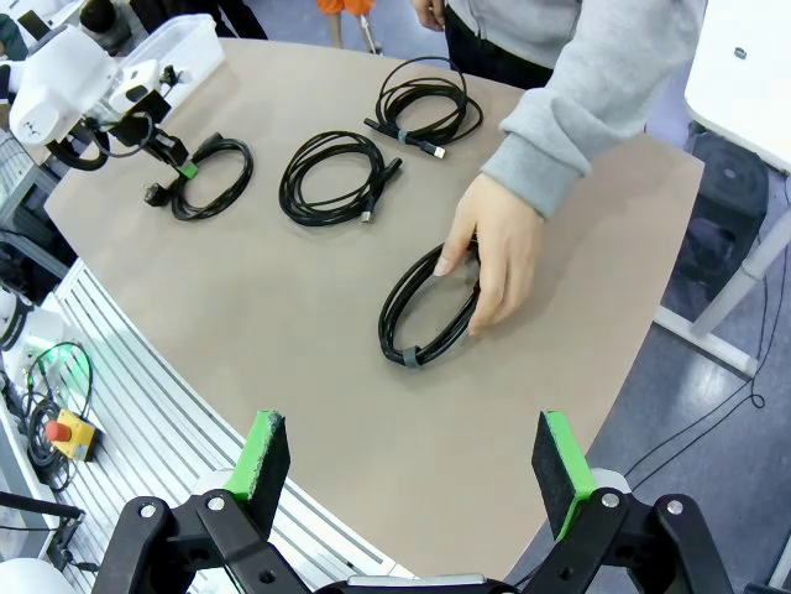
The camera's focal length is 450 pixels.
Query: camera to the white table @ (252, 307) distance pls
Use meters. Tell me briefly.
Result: Roughly 0.540 metres from the viewpoint.
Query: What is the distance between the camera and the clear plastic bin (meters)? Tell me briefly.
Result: Somewhere near 0.738 metres.
